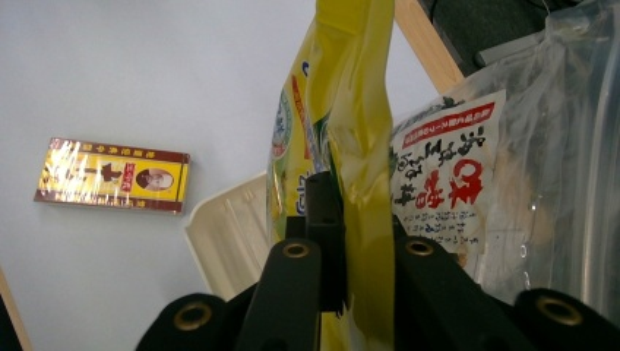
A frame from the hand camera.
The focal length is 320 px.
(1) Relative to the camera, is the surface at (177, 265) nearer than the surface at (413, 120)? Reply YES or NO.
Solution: NO
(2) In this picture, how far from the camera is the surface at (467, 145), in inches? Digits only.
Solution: 7.6
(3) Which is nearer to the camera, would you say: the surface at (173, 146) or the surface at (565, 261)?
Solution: surface at (565, 261)
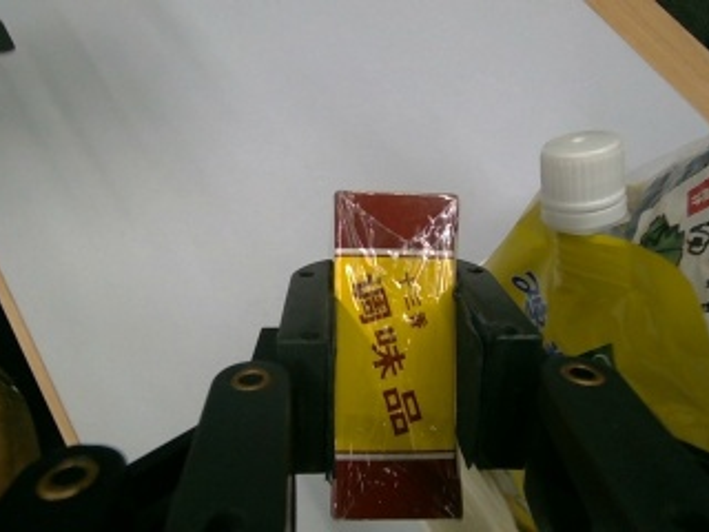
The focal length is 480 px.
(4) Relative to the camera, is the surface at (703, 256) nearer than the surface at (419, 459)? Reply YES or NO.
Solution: NO
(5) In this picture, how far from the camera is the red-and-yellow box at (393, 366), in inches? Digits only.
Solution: 3.6
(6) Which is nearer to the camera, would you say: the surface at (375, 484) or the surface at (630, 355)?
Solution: surface at (375, 484)
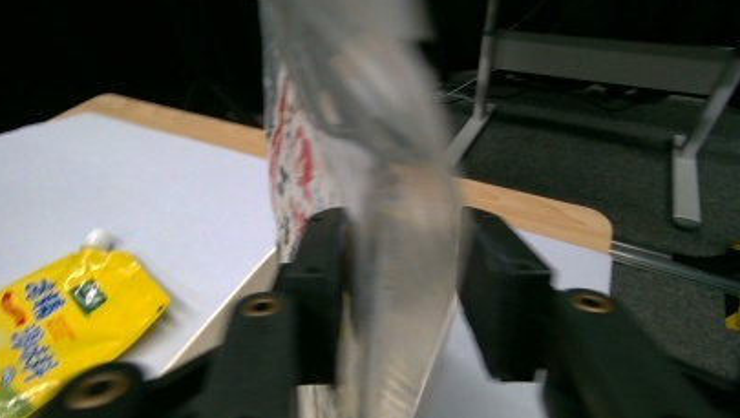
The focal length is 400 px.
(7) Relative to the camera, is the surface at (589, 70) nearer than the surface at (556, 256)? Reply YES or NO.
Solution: NO
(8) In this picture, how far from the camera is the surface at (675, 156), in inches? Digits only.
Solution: 56.8
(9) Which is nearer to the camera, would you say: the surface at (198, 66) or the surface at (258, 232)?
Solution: surface at (258, 232)
